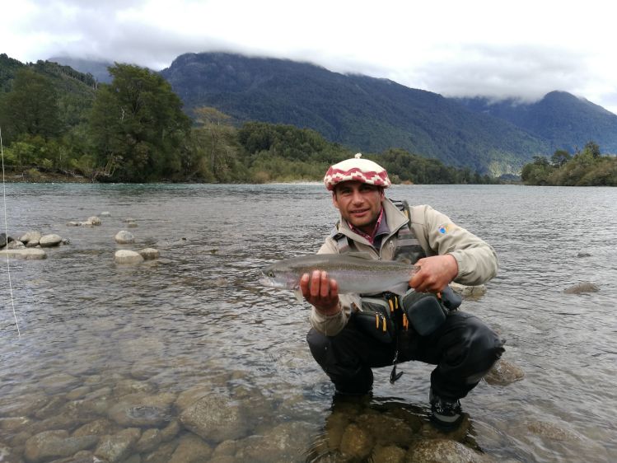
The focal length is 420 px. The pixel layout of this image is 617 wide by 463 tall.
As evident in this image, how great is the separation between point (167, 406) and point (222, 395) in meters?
0.55

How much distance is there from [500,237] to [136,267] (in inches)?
535

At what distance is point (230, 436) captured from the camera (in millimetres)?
3701

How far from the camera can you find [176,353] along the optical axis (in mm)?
5328

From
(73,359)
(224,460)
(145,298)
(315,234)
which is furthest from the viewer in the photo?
(315,234)

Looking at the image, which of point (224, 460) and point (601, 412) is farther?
point (601, 412)

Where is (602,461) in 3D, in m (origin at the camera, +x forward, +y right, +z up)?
(3.32, 2.32, -1.82)

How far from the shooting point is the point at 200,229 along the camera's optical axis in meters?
17.5

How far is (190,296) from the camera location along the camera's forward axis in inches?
305

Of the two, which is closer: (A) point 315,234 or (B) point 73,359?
(B) point 73,359

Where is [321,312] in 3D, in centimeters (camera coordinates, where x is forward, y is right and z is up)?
(360, 11, -70)

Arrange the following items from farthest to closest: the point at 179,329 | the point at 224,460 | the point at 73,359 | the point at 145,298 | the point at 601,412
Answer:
the point at 145,298 > the point at 179,329 > the point at 73,359 > the point at 601,412 > the point at 224,460

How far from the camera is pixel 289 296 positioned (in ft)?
26.2

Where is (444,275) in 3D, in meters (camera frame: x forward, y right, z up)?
(3.19, 1.03, -0.33)

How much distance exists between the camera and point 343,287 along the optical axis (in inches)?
136

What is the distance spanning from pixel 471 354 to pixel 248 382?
7.89 feet

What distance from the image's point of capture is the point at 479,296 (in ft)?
26.7

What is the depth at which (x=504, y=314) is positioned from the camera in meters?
7.08

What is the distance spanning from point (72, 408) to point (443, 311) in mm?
3582

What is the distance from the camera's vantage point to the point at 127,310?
6.93m

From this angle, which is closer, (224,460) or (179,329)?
(224,460)

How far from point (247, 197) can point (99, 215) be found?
21.4 metres

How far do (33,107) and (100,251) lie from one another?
273 feet
